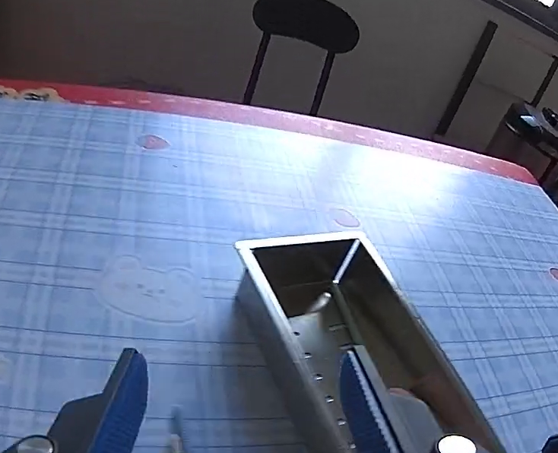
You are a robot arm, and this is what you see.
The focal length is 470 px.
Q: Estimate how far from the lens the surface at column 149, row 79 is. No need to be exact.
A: 46 inches
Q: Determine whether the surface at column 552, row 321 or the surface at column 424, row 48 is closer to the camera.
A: the surface at column 552, row 321
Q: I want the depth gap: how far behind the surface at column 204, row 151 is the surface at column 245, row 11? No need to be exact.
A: 27 inches
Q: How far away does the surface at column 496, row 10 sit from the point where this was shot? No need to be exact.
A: 49 inches
